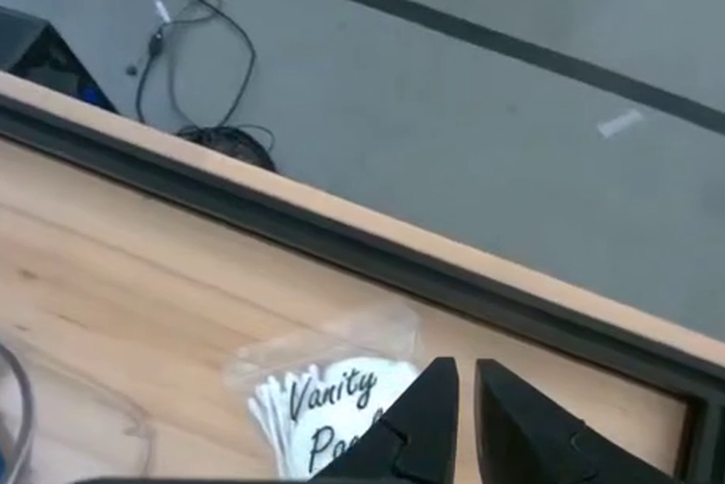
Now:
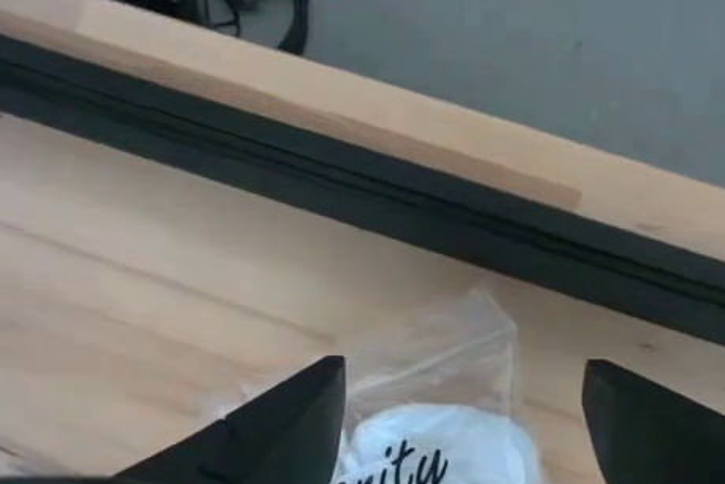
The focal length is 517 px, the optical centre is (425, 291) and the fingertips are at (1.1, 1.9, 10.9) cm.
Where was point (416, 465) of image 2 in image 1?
[359, 379]
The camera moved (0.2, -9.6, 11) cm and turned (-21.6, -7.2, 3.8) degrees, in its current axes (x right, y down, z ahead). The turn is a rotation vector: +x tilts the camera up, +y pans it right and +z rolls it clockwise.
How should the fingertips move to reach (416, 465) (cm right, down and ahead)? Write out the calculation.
Match in image 1: (359, 379)
Lens distortion: small
With the camera's turn undone = (359, 379) rotated by (21.6, 7.2, -3.8) degrees = (424, 184)
Disparity in y = 184 - 465 = -281 px
Pixels from centre = 184 - 291 = -107 px
Depth = (focal length * move down - pixels from centre * move ahead) / disparity = (517 * (-9.6) - (-107) * 11) / (-281) = (-4963.2 - (-1177)) / (-281) = -3786.2 / (-281) = 13.5 cm
Right of the camera = (x - centre x) * depth / focal length = (416 - 425) * 13.5 / 517 = -0.2 cm
Down from the camera = (y - centre y) * depth / focal length = (465 - 291) * 13.5 / 517 = 4.5 cm
Offset = (right, down, depth) - fingertips = (-0.2, 4.5, 13.5) - (1.1, 1.9, 10.9) = (-1.3, 2.6, 2.6) cm
Would closing now pinch that exact spot? no
